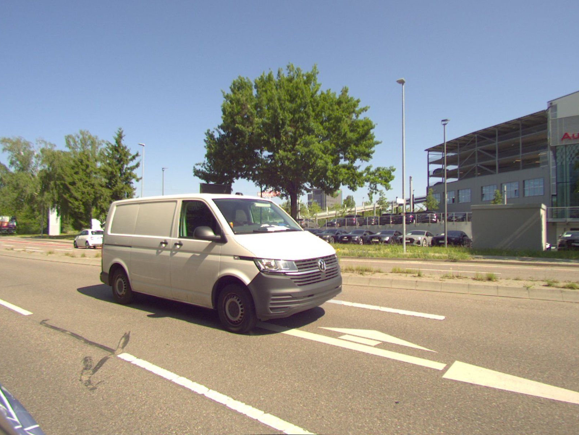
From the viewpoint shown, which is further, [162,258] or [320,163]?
[320,163]

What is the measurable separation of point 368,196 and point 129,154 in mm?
30873

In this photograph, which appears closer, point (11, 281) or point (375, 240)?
point (11, 281)

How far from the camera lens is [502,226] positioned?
71.2 ft

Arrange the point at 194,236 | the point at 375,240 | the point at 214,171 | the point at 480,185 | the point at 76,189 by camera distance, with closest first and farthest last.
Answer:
the point at 194,236 → the point at 375,240 → the point at 214,171 → the point at 76,189 → the point at 480,185

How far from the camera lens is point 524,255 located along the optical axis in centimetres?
1831

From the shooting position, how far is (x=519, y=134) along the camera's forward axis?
79772mm

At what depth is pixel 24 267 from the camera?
13.2 m

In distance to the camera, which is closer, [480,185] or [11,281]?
[11,281]

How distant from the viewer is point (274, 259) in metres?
5.98

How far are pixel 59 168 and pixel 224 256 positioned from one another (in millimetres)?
55725

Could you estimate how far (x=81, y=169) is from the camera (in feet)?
162

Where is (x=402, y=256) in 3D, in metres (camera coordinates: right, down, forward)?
(5.79, 1.96, 18.48)

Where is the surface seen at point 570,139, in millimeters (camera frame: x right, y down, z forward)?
(25370, -6801, 32612)

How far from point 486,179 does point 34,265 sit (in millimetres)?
81516

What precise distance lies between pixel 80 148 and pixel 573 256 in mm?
61721

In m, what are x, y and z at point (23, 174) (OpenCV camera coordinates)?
(-49.65, -7.68, 67.25)

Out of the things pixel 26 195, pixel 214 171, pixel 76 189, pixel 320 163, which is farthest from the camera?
pixel 26 195

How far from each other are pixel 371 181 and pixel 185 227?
25.0 metres

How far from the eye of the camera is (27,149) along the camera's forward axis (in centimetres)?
7070

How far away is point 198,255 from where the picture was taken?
206 inches

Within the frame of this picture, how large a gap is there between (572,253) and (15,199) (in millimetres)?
77879

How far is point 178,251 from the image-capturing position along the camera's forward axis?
549 centimetres
